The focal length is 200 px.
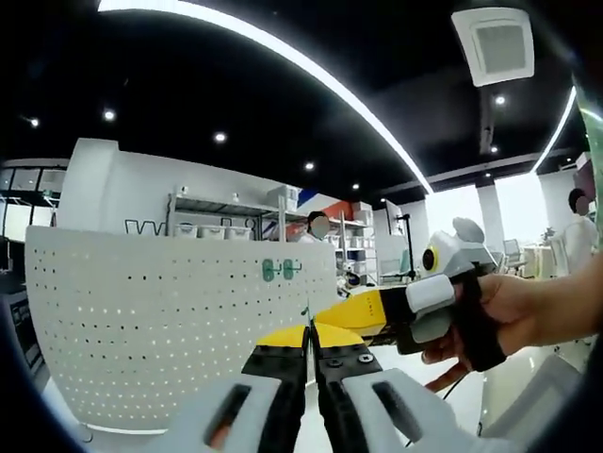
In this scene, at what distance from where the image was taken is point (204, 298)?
28.3cm

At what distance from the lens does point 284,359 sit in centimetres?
6.9

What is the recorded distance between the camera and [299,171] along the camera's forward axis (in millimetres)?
3927

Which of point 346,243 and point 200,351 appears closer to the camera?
point 200,351

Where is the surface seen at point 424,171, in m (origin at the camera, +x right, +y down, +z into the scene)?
(2.864, -1.453, 4.069)

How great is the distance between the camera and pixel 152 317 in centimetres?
21.2

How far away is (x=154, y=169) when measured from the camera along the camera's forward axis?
2.066m

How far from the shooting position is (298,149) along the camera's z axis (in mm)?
3177

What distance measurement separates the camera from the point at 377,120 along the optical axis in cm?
196.1

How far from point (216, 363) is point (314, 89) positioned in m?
2.552

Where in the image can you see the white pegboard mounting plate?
(141,321)

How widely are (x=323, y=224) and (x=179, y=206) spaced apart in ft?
5.741

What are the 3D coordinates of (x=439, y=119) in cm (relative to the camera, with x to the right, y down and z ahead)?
(208.1, -174.6, 223.0)

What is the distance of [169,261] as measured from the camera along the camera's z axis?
0.251 meters

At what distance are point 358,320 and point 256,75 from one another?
93.28 inches

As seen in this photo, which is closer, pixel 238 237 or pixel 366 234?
pixel 238 237

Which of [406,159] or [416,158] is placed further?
[416,158]

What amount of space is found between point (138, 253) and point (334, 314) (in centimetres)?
28.5
